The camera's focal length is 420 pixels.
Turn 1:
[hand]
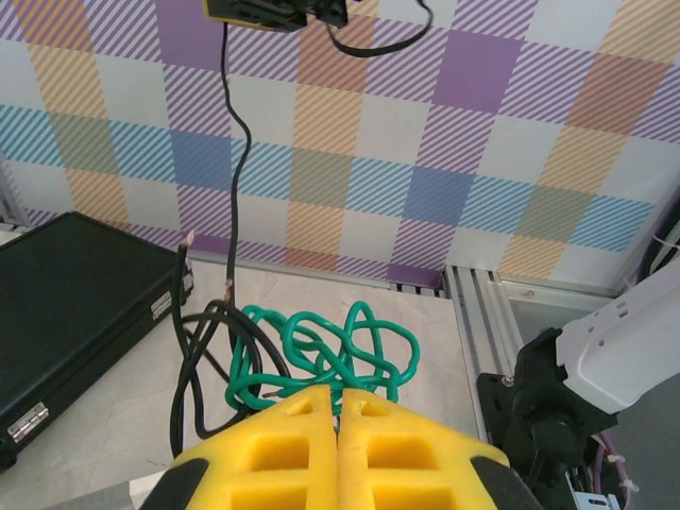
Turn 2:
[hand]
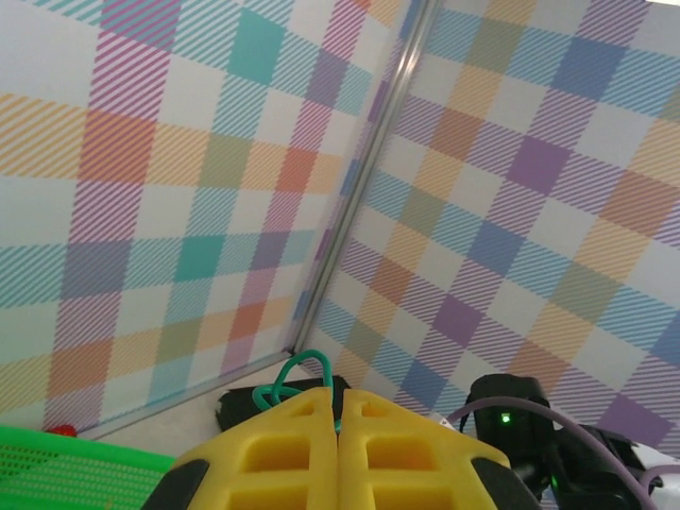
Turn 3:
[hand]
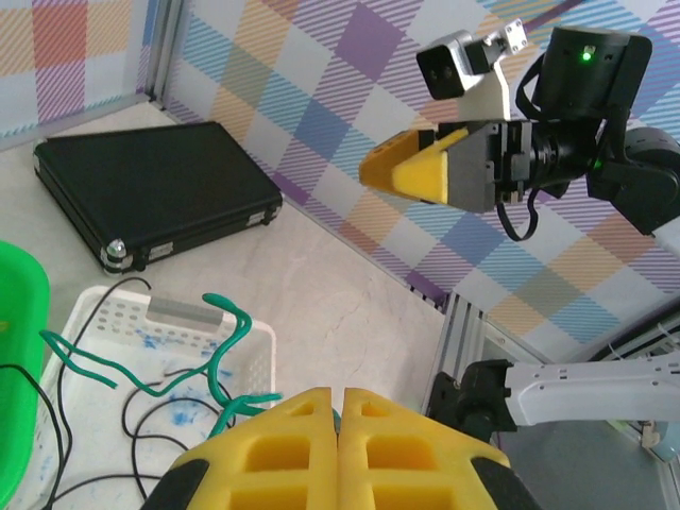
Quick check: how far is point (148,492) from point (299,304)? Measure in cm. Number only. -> 31.9
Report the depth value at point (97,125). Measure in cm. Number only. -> 69.7
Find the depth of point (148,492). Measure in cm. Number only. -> 40.4
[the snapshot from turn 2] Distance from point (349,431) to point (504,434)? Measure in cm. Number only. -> 37.4
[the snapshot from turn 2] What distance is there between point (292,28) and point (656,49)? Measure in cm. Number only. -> 58.0
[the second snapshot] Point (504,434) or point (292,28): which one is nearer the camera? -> point (504,434)
